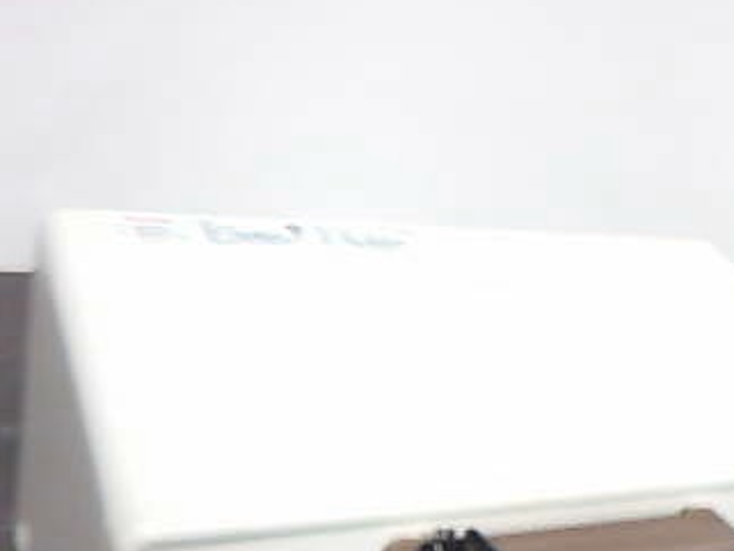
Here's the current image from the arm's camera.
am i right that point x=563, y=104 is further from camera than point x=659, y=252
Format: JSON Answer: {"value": true}
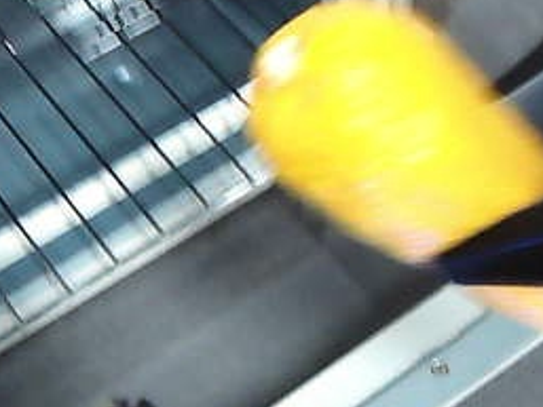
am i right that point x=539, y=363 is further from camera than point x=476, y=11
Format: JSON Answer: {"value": false}
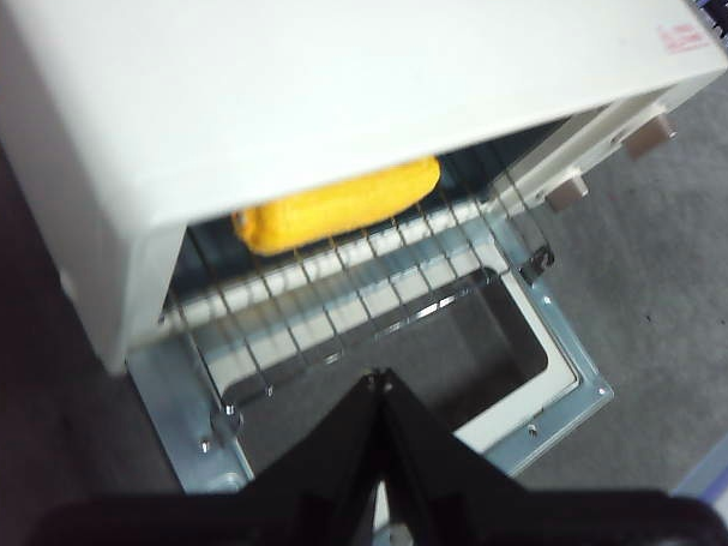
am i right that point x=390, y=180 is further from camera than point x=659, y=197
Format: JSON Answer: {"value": false}
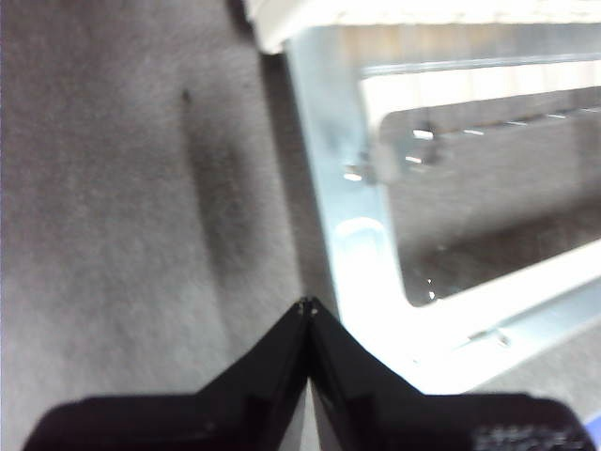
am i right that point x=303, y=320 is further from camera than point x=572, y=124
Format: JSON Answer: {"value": false}
